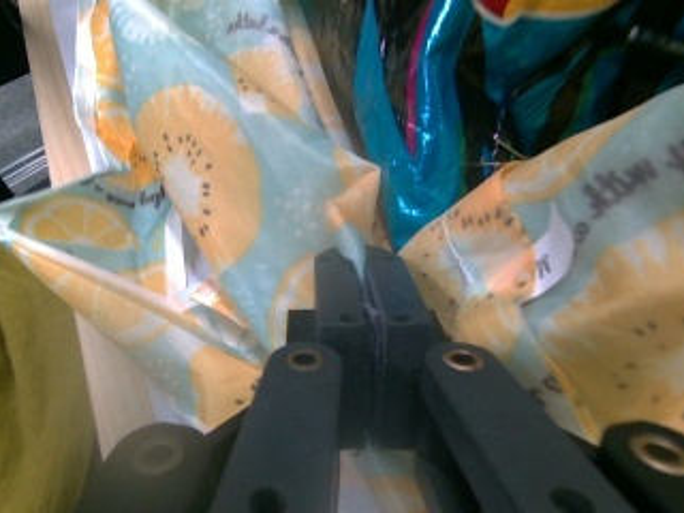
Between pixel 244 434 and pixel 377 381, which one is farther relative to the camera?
pixel 377 381

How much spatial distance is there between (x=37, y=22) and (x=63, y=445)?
0.809 feet

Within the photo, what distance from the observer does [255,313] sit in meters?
0.121

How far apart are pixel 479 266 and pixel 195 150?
0.299 feet

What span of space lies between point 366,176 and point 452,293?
0.131 ft

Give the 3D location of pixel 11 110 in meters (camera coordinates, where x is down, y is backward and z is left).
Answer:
(-0.462, -1.389, 1.040)

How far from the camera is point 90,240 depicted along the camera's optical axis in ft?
0.522

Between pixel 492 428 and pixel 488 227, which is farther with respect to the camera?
pixel 488 227

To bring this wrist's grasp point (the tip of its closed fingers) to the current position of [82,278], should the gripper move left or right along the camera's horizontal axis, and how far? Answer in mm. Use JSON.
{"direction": "left", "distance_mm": 82}

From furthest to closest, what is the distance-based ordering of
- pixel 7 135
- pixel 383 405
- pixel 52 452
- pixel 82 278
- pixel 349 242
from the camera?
pixel 7 135, pixel 52 452, pixel 82 278, pixel 349 242, pixel 383 405

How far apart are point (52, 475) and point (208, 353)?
16.1 cm

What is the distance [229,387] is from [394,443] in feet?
0.163

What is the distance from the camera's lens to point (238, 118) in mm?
134

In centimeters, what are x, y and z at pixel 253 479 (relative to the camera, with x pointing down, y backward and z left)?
(2.4, -4.9, 0.9)

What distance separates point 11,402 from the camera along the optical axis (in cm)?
22.9

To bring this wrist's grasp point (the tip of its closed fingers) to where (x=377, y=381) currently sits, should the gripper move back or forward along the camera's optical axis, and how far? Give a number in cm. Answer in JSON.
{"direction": "back", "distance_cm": 3.1}

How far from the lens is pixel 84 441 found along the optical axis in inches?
8.91

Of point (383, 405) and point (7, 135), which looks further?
point (7, 135)

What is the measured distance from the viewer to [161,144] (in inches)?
5.86

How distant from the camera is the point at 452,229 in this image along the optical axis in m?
0.105

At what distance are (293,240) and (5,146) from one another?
1572 mm

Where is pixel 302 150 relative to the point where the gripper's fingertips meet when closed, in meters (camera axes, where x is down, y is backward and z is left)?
(-0.035, -0.011, 0.012)

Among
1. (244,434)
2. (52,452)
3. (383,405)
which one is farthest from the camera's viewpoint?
(52,452)

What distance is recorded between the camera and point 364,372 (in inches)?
3.22

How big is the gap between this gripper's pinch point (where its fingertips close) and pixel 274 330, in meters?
0.022

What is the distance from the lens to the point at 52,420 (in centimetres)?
22.6

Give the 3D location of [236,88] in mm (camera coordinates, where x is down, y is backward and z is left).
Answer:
(-51, -139, 32)
